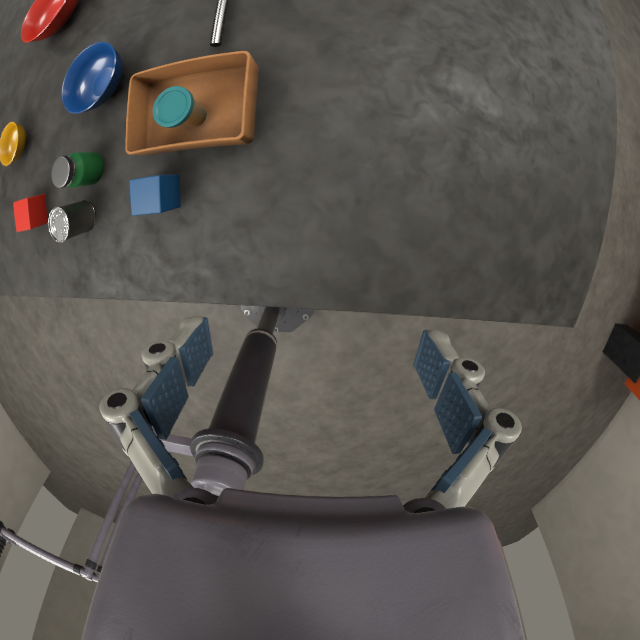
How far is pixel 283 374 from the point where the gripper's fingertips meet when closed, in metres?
1.479

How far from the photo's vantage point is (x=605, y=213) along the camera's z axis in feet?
1.068

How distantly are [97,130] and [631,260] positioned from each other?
9.295 feet

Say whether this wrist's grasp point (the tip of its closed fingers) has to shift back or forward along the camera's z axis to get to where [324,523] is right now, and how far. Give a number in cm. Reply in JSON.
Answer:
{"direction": "back", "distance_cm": 9.8}

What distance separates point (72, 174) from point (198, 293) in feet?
0.926

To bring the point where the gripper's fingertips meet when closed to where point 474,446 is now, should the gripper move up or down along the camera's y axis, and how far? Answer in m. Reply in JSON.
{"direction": "down", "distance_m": 0.028}

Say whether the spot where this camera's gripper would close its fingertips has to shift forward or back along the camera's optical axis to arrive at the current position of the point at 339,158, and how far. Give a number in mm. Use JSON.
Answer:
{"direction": "forward", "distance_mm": 189}

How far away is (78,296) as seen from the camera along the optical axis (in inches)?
16.57

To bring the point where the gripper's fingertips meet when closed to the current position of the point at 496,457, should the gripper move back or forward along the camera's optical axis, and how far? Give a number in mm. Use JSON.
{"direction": "back", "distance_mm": 64}

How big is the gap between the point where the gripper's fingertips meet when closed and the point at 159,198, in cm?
30.1

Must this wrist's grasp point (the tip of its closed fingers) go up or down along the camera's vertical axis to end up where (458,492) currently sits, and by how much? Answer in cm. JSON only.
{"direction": "down", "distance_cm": 3.8}

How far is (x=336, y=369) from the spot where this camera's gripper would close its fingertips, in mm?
1441

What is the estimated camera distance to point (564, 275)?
0.394 meters

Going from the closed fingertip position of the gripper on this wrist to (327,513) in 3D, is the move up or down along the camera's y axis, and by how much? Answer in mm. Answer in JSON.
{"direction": "down", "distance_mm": 27}

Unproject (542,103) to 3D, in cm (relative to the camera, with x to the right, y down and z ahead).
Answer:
(35.5, -34.6, 25.5)

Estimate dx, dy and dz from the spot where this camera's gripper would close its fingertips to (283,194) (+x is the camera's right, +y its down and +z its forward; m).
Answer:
(-0.046, -0.179, 0.213)

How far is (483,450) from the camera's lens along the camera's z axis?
0.231ft

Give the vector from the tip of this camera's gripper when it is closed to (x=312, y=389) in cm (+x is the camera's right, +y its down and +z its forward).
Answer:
(-4.1, 39.6, 148.6)

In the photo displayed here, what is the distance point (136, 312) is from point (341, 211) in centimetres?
149.6

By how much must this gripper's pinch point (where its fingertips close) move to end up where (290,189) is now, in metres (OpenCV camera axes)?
(-0.037, -0.185, 0.210)
